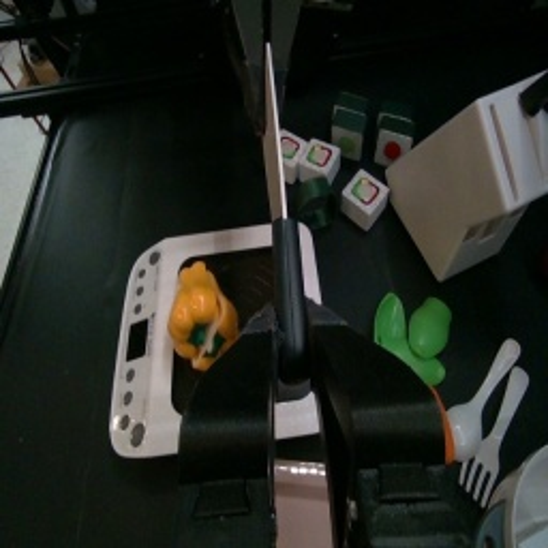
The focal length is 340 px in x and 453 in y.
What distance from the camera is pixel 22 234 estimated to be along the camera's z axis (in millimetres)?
372

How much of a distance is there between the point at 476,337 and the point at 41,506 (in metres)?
0.362

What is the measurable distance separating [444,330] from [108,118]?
0.458 m

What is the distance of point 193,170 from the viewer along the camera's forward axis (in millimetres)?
408

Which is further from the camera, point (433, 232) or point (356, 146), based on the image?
point (356, 146)

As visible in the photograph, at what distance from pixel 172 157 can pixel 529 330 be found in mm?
401

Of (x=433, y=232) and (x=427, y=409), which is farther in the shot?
(x=433, y=232)

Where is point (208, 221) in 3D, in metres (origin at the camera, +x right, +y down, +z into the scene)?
(-0.073, -0.042, 0.368)

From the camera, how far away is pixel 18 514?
24.9 centimetres

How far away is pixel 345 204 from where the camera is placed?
34.1 cm

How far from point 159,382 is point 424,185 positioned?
0.248m

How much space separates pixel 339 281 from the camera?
0.317 m

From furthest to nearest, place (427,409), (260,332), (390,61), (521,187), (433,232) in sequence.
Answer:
(390,61), (433,232), (521,187), (260,332), (427,409)

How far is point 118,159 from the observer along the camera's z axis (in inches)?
16.56

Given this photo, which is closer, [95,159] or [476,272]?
[476,272]

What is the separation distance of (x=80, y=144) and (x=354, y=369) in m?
0.470

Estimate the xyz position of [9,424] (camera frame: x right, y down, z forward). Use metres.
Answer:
(-0.223, 0.096, 0.279)

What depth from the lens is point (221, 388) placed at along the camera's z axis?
0.083 m

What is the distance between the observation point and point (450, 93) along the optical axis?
1.432 ft

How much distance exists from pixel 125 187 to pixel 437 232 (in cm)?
33.9

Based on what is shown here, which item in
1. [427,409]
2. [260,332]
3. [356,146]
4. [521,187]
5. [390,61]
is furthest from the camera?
[390,61]

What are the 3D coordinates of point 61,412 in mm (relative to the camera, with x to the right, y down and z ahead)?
(-181, 89, 281)

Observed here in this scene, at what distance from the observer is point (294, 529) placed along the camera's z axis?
0.238 m
